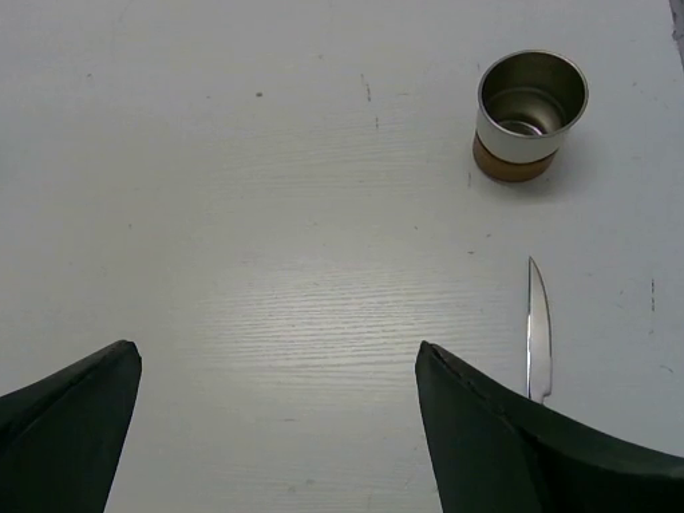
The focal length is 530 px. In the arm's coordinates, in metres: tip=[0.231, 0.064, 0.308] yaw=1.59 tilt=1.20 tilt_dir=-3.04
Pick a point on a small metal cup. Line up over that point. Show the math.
Small metal cup: at (532, 94)
Where the gripper would land: (367, 422)
Error right in the picture: about 0.147 m
Error up in the picture: about 0.255 m
Picture right, in the arm's axes = (cos(yaw), sin(yaw)) = (cos(1.59), sin(1.59)) = (-0.019, 1.000)
Picture up, in the arm's axes = (-sin(yaw), cos(yaw)) = (-1.000, -0.019)
Move = error right * picture right + error up * picture up = 0.147 * (-0.019, 1.000) + 0.255 * (-1.000, -0.019) = (-0.258, 0.142) m
Goal = tip + move = (0.231, 0.064) + (-0.258, 0.142) = (-0.027, 0.206) m
Distance to move = sqrt((-0.258)^2 + 0.142^2) = 0.294 m
Already lined up (within 0.02 m)? 0.294 >= 0.02, so no
